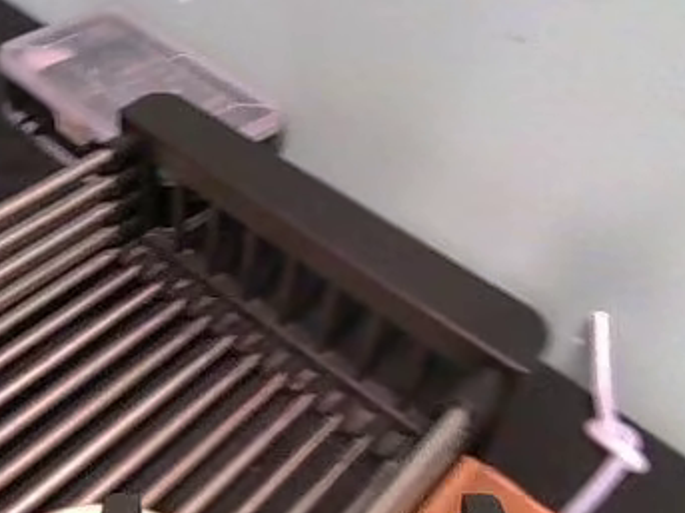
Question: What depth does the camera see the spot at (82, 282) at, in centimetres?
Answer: Around 38.6 centimetres.

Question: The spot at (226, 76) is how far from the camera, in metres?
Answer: 0.465 metres.

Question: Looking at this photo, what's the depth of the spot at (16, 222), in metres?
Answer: The depth is 0.333 metres.

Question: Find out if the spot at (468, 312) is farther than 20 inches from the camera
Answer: Nope.

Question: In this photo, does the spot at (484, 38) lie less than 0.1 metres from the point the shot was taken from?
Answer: Nope.

